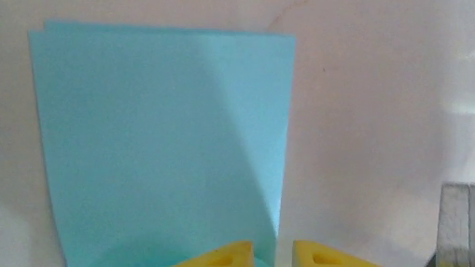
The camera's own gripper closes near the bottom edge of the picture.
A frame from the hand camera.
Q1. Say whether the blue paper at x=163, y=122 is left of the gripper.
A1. Yep

